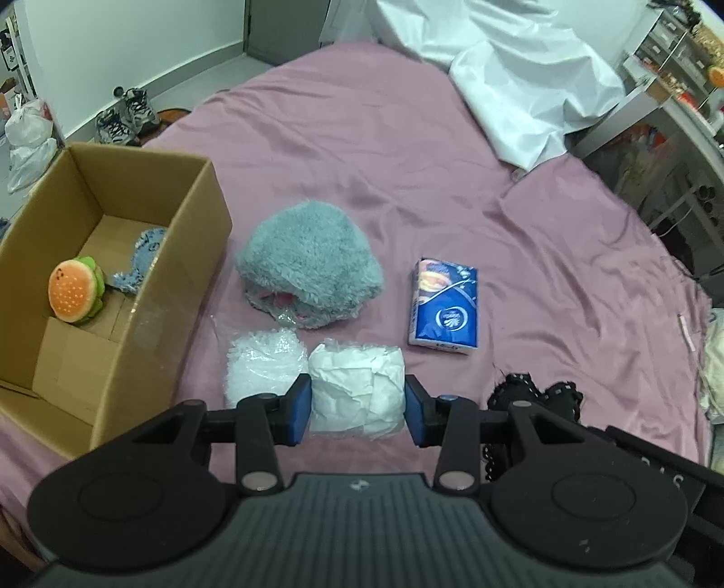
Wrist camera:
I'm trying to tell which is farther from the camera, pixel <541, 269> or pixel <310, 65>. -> Pixel <310, 65>.
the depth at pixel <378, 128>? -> 362 millimeters.
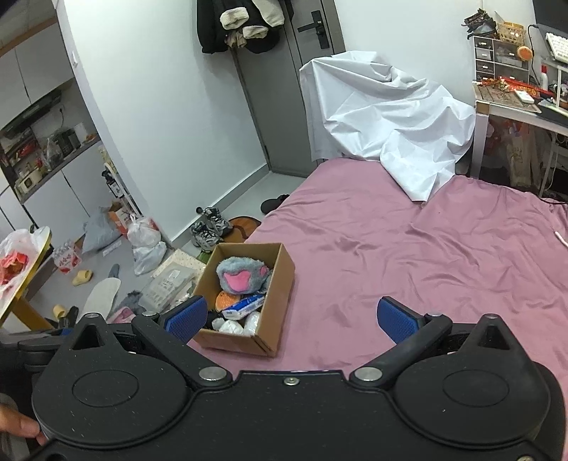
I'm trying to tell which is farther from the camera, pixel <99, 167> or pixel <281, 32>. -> Pixel <99, 167>.
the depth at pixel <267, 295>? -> 410 millimeters.
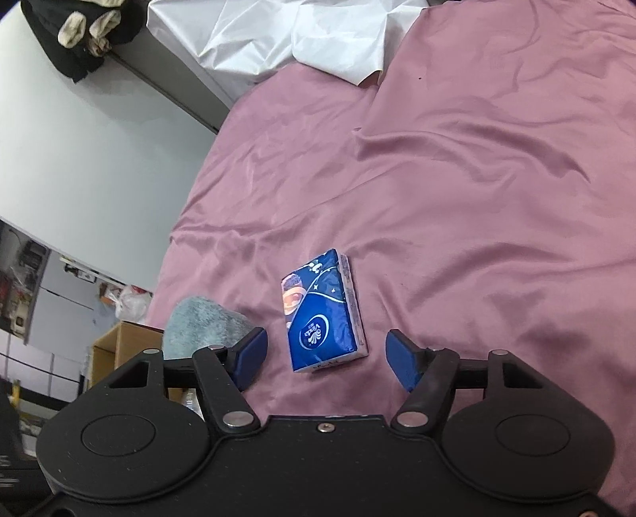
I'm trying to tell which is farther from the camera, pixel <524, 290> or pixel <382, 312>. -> Pixel <382, 312>.
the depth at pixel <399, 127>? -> 224 millimeters.
